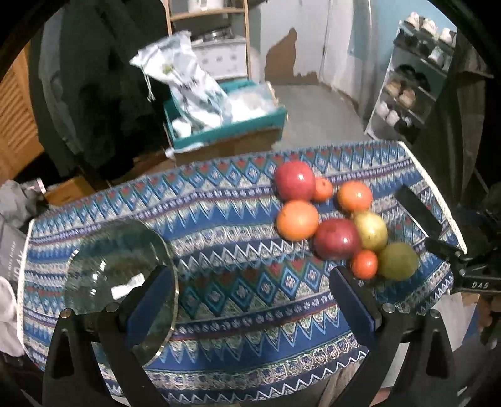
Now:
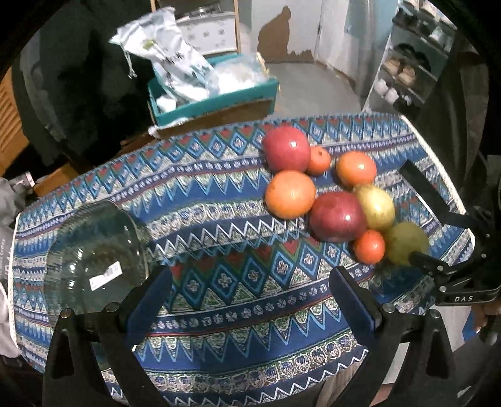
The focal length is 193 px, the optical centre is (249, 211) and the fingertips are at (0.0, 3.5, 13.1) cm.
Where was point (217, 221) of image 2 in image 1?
[236, 242]
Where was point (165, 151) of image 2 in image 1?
[187, 177]
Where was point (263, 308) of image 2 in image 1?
[274, 315]
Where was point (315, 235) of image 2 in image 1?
[318, 255]
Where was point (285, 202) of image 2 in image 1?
[293, 227]
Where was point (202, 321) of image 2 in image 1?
[222, 326]
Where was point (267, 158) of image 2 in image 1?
[278, 189]
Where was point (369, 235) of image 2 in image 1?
[364, 254]
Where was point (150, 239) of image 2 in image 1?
[174, 255]
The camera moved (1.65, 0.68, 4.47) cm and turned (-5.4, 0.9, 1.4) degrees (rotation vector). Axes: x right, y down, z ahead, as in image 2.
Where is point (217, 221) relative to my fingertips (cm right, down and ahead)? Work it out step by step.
In image 1: (236, 242)
Lens distortion: small
Corrected for the turn = (236, 242) rotated by (5.4, -0.9, -1.4) degrees = (234, 224)
Parallax in x = 234 - 217 = 17 px
Pixels from centre = 234 - 249 = -15 px
Depth = (focal length * move right - pixels from centre * move ahead) / parallax = (193 * 1.65 - (-15) * 4.47) / 17 = (318.45 - (-67.05)) / 17 = 385.5 / 17 = 22.7 cm
Right of the camera = (x - centre x) * depth / focal length = (217 - 249) * 22.7 / 193 = -3.8 cm
Down from the camera = (y - centre y) * depth / focal length = (221 - 211) * 22.7 / 193 = 1.2 cm
From the fingertips = (right, down, depth) - fingertips = (-3.8, 1.2, 22.7) - (0.0, 3.5, 13.1) = (-3.8, -2.3, 9.6) cm
If I closed now, would that point be between the fingertips? no
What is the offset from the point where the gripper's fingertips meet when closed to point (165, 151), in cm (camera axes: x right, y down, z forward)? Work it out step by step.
In image 1: (187, 177)
Lens distortion: too large to triangulate
Depth by eye: about 28.8 cm
Right of the camera: about -13.9 cm
Down from the camera: about -10.0 cm
From the fingertips = (right, down, depth) - fingertips = (-13.9, -10.0, 28.8) - (0.0, 3.5, 13.1) = (-13.9, -13.5, 15.7) cm
If I closed now, would that point be between the fingertips? no
